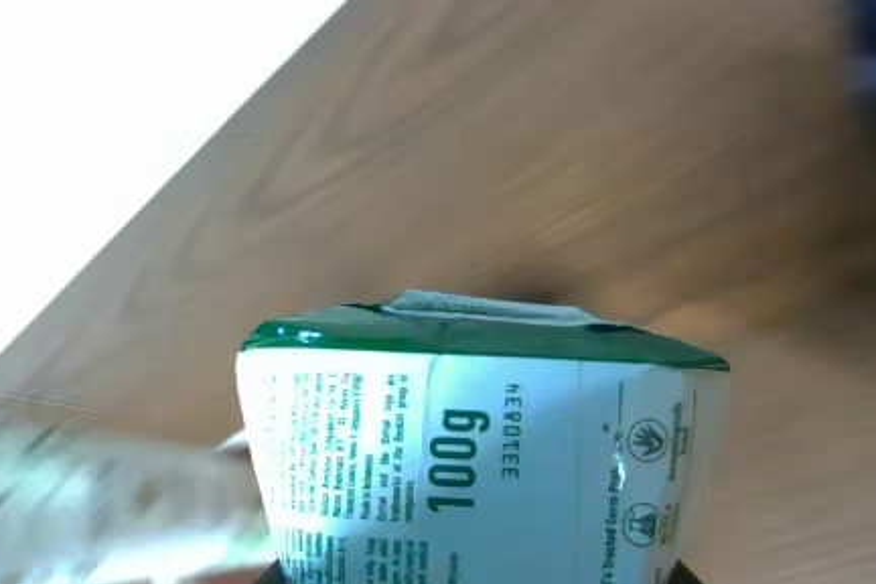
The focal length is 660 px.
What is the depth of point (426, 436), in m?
0.068
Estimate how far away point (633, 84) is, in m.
0.311
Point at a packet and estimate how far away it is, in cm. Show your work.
Position in the image: (483, 428)
Edge pixels: (266, 511), (690, 511)
Size in the image = 690 - 266 = 424 px
Real size: about 4.5 cm
Distance from the camera = focal length * real size / size in the image = 660 * 4.5 / 424 = 7.0 cm
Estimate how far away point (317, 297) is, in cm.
43.5
